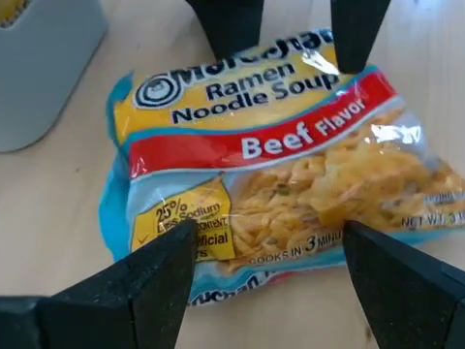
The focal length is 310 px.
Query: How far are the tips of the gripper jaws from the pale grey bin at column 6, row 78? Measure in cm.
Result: 14.4 cm.
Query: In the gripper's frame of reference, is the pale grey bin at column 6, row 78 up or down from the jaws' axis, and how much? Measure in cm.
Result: 5.0 cm up.
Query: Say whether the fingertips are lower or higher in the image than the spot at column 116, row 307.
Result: Higher.
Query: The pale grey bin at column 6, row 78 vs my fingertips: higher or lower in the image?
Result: Higher.
